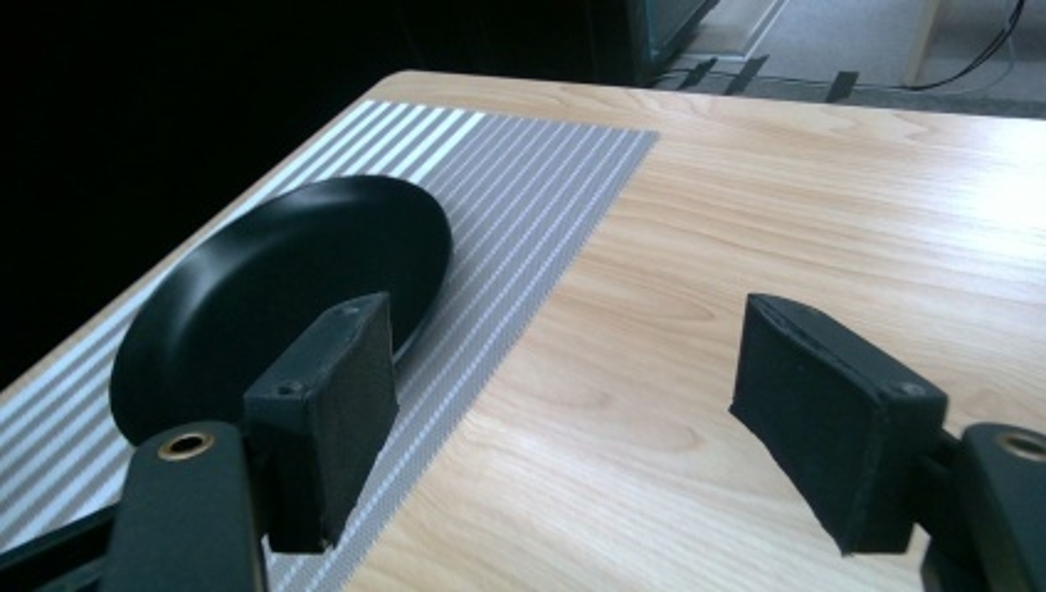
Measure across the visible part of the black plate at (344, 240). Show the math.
Physical size ≈ 20.7 cm
Edge pixels: (111, 371), (448, 231)
Apparent size = √((448 − 111)² + (371 − 231)²) = 365 px
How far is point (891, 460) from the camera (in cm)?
6.8
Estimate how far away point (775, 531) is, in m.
0.19
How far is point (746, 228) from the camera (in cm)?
28.8
